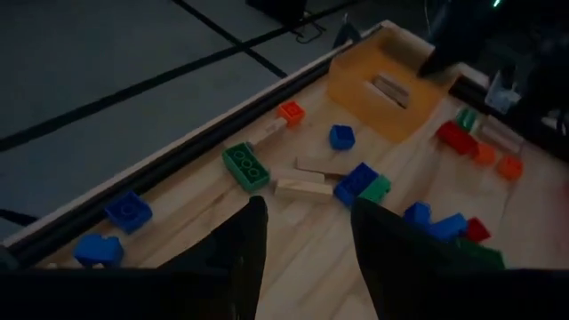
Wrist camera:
- Which way to the small blue block at (129,212) from the tool tip, left or right?
[A] left
[B] right
- A
- how far is the green block at (245,168) away from the gripper tips
[A] 0.15 m
[B] 0.05 m
[C] 0.26 m
[D] 0.09 m
- C
- Teleop check — nudging the hand 0.07 m forward, would it still be short of the small blue block at (129,212)?
[A] No
[B] Yes
- B
